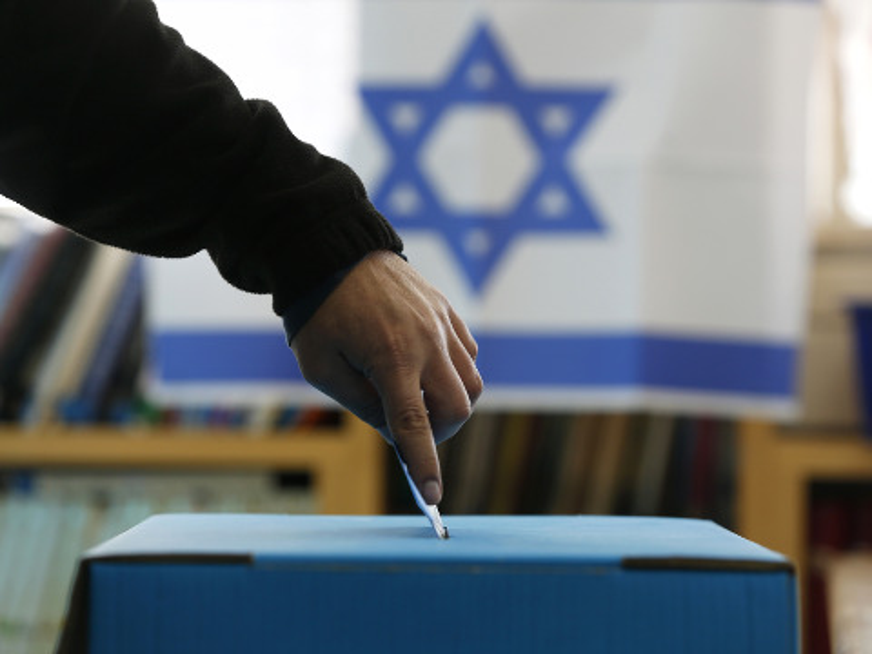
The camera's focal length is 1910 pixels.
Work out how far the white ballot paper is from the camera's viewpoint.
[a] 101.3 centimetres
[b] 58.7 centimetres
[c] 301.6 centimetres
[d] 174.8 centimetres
a

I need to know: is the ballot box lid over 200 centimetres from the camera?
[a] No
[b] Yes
a

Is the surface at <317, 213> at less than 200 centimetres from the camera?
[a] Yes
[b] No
a

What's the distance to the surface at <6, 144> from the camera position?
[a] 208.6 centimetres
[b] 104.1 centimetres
b

